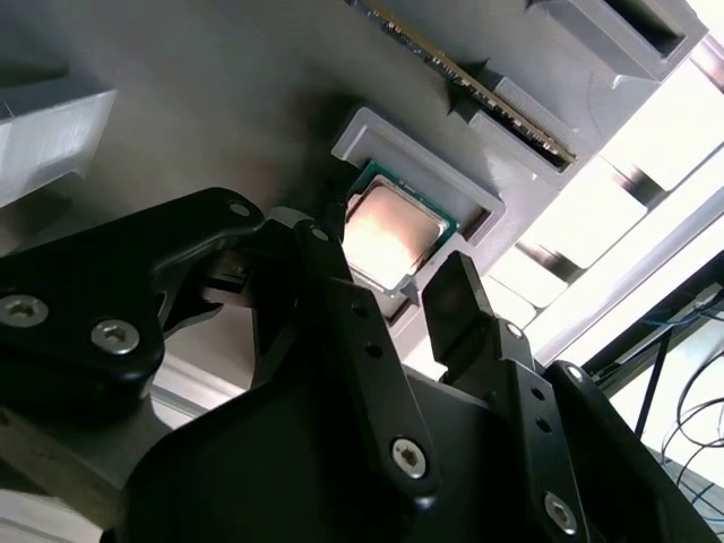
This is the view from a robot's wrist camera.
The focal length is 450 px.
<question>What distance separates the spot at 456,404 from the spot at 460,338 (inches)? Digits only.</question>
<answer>1.8</answer>
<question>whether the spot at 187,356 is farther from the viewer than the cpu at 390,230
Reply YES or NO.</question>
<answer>YES</answer>
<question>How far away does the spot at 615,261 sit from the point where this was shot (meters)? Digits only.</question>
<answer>0.176</answer>
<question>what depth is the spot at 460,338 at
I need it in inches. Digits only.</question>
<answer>5.2</answer>
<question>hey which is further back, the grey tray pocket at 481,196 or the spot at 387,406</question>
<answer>grey tray pocket at 481,196</answer>
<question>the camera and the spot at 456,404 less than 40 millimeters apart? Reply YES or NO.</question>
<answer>NO</answer>
